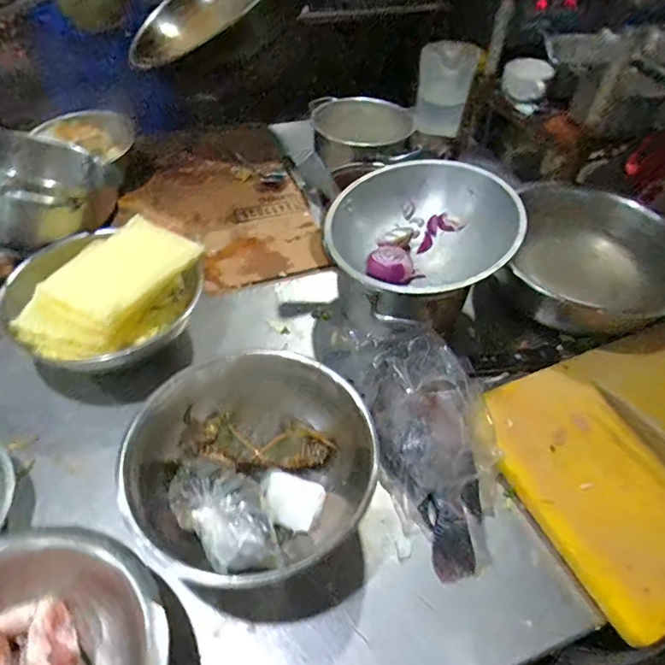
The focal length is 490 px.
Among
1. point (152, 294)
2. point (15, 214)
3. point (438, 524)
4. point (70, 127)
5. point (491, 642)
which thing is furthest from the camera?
point (70, 127)

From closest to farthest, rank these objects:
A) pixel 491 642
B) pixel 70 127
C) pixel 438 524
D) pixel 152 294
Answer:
pixel 491 642
pixel 438 524
pixel 152 294
pixel 70 127

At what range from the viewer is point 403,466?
23.01 inches

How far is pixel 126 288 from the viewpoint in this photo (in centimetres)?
66.0

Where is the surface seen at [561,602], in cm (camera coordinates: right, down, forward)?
(24.2, 28.6, 51.7)

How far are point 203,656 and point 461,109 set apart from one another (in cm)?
115.2

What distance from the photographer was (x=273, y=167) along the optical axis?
1.055 metres

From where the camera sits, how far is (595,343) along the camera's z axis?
2.515 ft

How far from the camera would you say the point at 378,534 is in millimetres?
557

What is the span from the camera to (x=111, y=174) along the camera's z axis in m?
0.792

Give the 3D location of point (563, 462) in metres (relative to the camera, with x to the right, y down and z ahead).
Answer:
(0.286, 0.161, 0.603)

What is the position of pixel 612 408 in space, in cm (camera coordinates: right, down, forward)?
(35.7, 9.6, 62.2)

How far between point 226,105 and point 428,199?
599 millimetres

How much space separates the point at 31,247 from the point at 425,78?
2.909ft

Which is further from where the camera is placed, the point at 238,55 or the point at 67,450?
the point at 238,55

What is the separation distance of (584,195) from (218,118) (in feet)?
2.659

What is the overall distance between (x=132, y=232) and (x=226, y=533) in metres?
0.412

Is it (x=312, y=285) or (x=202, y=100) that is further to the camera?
(x=202, y=100)

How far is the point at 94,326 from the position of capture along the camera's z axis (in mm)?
601

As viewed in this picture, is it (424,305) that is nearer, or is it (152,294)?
(152,294)

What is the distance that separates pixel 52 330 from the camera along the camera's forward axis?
0.601 m

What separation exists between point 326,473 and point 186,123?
3.001 ft

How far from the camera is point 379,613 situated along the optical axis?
1.653 ft
